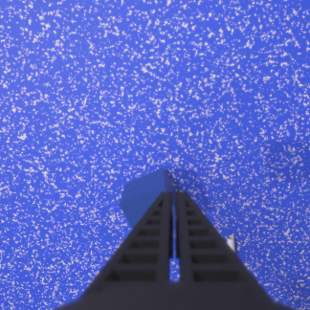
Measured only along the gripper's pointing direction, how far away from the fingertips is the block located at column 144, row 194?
~0.054m
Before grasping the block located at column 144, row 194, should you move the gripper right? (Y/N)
N
